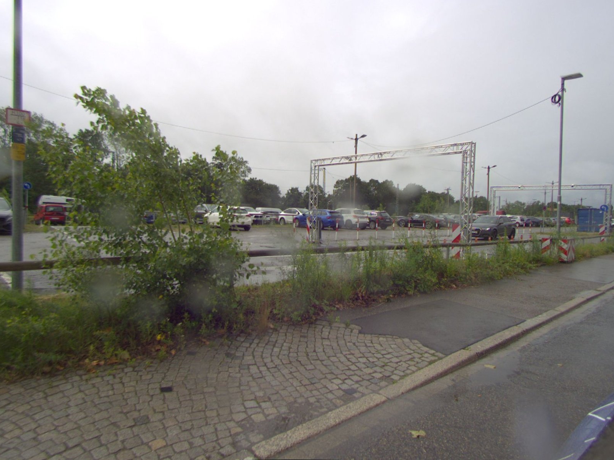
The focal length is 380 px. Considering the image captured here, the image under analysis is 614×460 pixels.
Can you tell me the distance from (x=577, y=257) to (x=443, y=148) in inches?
254

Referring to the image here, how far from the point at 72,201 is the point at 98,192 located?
33cm

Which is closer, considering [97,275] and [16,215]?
[97,275]

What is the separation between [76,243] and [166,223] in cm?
100

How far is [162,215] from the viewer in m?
4.34

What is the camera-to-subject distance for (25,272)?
15.1 feet

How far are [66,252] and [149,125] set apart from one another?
160cm

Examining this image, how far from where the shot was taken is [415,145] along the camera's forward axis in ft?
41.9

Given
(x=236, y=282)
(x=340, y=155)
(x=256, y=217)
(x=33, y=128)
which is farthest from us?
(x=256, y=217)

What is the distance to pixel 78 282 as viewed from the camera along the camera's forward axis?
3490 millimetres

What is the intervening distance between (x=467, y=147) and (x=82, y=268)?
35.5ft

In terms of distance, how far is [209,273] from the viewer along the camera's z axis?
198 inches

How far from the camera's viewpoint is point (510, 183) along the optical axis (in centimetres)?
2758

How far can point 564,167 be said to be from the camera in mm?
13724

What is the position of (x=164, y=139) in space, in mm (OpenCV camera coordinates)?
(-1730, -1050, 4544)

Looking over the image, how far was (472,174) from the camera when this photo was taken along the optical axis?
1150cm

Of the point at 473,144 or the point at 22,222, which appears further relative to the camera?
the point at 473,144

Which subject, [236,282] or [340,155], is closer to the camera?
[236,282]

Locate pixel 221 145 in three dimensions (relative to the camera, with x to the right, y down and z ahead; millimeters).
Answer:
(-1048, -1001, 4619)

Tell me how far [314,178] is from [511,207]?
180 ft

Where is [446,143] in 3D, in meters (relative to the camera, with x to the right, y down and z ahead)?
(4.40, -2.63, 12.20)

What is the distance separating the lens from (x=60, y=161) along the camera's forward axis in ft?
14.5

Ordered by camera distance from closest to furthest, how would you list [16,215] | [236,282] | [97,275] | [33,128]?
[97,275] < [33,128] < [16,215] < [236,282]
